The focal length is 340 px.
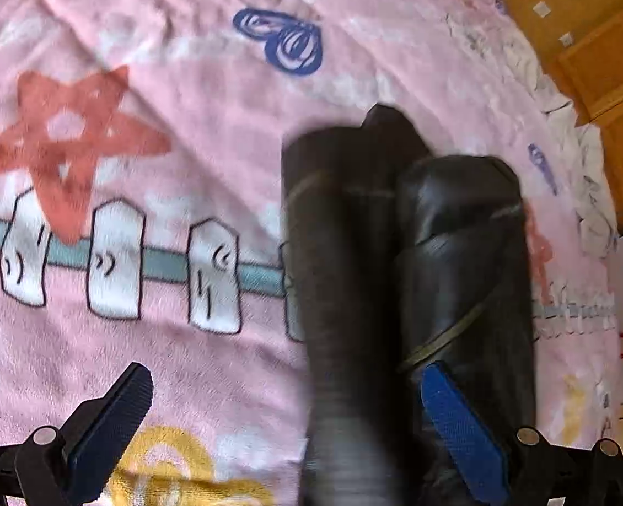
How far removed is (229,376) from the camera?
205 mm

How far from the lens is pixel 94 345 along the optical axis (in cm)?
17.2

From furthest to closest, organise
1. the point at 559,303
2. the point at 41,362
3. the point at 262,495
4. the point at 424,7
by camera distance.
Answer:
1. the point at 424,7
2. the point at 559,303
3. the point at 262,495
4. the point at 41,362

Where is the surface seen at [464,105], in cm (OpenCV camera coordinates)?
(25.2, -24.0, 47.0)

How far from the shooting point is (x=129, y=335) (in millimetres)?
184

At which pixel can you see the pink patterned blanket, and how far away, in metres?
[116, 125], 0.215 metres

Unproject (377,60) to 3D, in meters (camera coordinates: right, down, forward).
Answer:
(0.094, -0.258, 0.395)

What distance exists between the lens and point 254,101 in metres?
0.281

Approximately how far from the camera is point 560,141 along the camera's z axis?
2.311 feet

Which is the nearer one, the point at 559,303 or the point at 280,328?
the point at 280,328

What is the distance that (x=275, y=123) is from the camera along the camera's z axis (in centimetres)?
28.4

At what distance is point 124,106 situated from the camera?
222 mm

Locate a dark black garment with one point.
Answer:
(413,291)

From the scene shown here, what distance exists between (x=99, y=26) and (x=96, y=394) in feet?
1.091

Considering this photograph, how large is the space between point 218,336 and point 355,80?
319mm

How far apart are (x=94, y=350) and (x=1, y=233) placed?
0.353ft

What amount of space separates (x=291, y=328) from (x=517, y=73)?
0.927 metres

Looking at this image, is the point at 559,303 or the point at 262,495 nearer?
the point at 262,495

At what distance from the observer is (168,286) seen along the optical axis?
0.666 feet
